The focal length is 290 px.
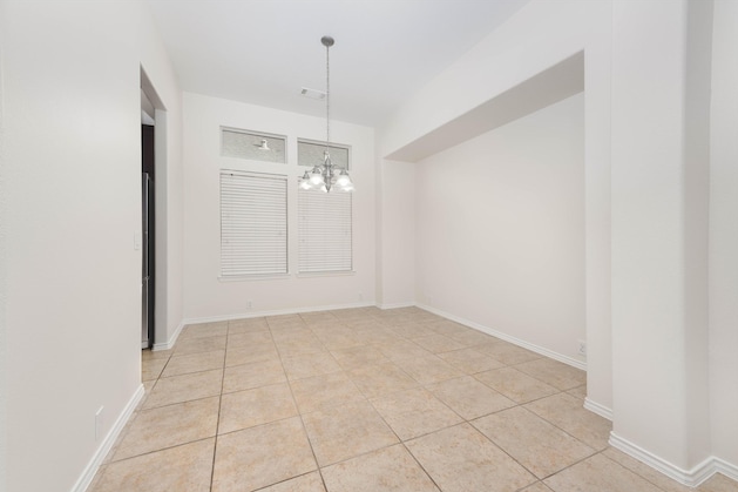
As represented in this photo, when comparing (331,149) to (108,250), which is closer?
(108,250)

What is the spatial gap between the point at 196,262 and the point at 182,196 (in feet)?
3.25

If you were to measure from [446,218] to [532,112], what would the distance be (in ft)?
6.23

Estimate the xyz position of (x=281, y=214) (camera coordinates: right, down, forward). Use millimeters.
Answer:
(-1507, -545, 4904)

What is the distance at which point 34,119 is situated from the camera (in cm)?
114

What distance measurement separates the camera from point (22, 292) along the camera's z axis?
1061 mm

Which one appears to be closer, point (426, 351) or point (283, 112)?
point (426, 351)

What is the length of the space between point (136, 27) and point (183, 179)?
2228mm

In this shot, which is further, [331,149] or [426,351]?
[331,149]

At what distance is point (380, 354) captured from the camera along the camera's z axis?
10.6 feet

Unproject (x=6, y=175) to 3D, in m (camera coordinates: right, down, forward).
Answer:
(-1.26, -0.25, 0.99)

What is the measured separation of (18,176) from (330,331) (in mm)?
3396

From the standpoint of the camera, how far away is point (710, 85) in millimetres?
1626

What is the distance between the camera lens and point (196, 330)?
4.02 meters

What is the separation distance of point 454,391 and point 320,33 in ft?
12.3

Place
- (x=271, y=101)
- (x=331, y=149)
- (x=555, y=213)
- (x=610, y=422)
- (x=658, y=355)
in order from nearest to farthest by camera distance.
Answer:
(x=658, y=355) → (x=610, y=422) → (x=555, y=213) → (x=271, y=101) → (x=331, y=149)

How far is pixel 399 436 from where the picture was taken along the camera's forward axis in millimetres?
1874

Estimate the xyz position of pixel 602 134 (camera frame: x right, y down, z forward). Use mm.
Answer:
(1685, -806, 2078)

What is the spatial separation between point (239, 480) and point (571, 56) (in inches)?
144

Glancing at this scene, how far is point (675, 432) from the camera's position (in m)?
1.55

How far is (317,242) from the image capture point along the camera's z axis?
5.19 m

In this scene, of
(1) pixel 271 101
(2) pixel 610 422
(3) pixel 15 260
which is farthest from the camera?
(1) pixel 271 101

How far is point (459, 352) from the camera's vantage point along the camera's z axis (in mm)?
3275
